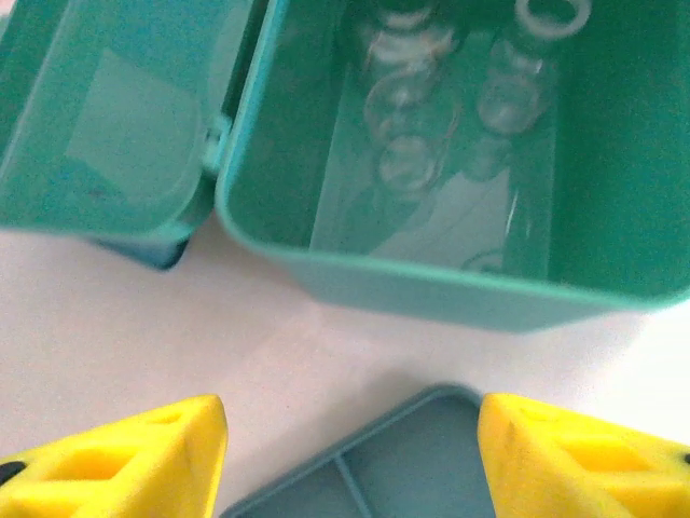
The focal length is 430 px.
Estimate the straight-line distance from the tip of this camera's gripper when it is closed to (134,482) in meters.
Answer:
0.047

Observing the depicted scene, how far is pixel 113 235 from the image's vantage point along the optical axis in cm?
15.3

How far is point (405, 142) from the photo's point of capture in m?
0.276

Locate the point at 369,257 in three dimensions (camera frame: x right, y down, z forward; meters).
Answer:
(0.014, -0.001, 0.258)

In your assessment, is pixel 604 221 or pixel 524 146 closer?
pixel 604 221

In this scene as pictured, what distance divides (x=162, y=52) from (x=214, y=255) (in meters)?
0.118

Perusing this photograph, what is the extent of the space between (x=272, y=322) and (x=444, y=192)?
132 millimetres

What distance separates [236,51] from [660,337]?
0.847ft

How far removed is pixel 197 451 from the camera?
0.079 metres

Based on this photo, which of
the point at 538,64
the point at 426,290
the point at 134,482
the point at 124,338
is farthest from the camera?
the point at 124,338

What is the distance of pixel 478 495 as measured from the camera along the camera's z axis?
0.218 meters

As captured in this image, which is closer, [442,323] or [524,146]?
[442,323]

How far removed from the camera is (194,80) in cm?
19.4

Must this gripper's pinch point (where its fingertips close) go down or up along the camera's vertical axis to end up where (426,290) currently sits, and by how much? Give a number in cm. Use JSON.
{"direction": "up", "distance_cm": 2.3}

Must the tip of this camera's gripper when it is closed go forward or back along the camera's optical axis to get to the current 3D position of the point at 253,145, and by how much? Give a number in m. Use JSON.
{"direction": "forward", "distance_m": 0.068}

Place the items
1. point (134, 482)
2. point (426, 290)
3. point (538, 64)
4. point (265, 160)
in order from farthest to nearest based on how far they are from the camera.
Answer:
point (538, 64) → point (265, 160) → point (426, 290) → point (134, 482)

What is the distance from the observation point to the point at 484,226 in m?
0.256

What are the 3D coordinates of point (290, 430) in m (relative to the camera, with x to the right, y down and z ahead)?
(-0.031, 0.096, 0.238)

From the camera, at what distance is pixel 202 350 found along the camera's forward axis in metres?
0.254

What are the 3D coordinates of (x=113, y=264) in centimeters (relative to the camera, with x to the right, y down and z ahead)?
(-15.1, 0.4, 27.4)

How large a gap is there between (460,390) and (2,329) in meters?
0.284

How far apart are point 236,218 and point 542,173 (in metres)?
0.201

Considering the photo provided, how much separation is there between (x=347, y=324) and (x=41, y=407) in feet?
0.630

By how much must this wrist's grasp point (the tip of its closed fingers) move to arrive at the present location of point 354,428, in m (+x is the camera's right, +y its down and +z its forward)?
(0.003, 0.060, 0.141)

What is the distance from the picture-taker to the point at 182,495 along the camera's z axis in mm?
72

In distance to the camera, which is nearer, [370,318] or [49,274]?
[370,318]

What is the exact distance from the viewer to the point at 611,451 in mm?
69
